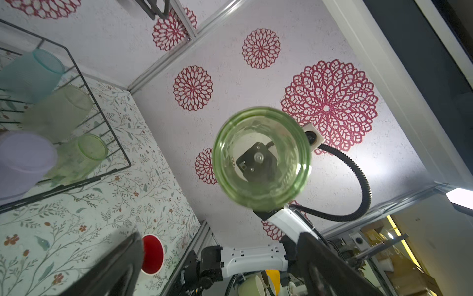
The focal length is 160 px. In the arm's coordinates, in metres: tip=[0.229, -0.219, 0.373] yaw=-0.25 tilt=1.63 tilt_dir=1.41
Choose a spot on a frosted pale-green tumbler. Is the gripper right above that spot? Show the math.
Frosted pale-green tumbler: pixel (58, 113)
Going straight down, the gripper lands: below the picture
Offset right in the picture ≈ -0.205 m
Offset up in the picture ≈ 0.281 m
Picture right, in the arm's axes = (cos(yaw), sin(yaw)) = (cos(-0.25), sin(-0.25)) = (0.969, -0.247)
Picture up, in the arm's axes = (-sin(yaw), cos(yaw)) = (0.247, 0.969)
Move = offset right · picture right + offset up · picture up = -0.205 · (0.969, -0.247) + 0.281 · (0.247, 0.969) = (-0.129, 0.323) m
Goal = tip + move = (0.229, -0.219) + (-0.129, 0.323) = (0.100, 0.104) m
Distance to move = √((-0.129)² + 0.323²) = 0.348 m
Lined up (within 0.02 m)? 0.348 ≥ 0.02, so no
